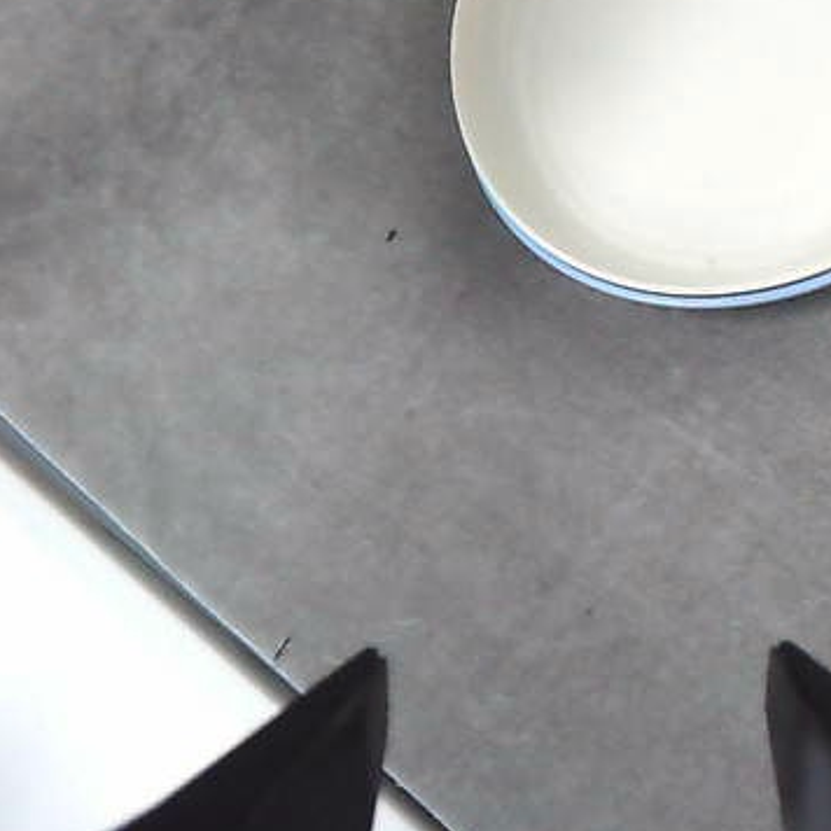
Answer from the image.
Q: How far do the fingertips need to slide left or right to match up with the white plate near (731, 80)? No need to be exact.
A: 5 cm right
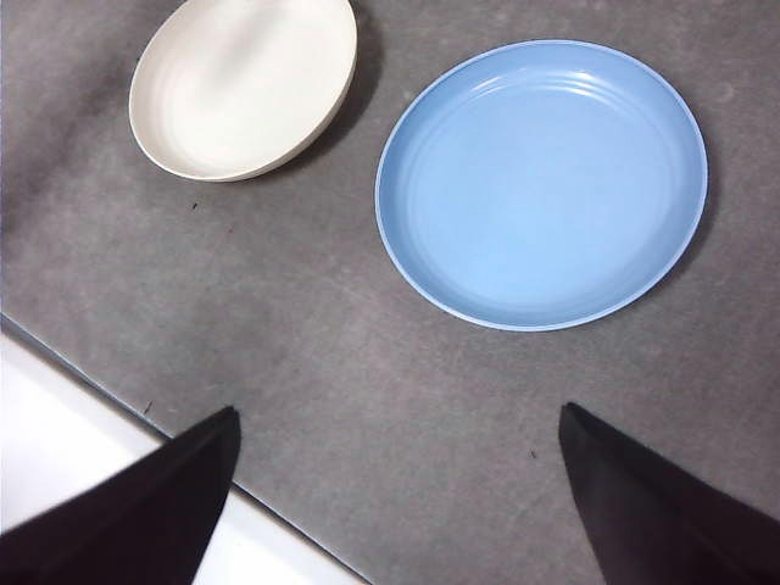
Q: How far do the fingertips need to slide left or right to match up with the white plate near (239, 79)? No need to be exact.
A: 13 cm left
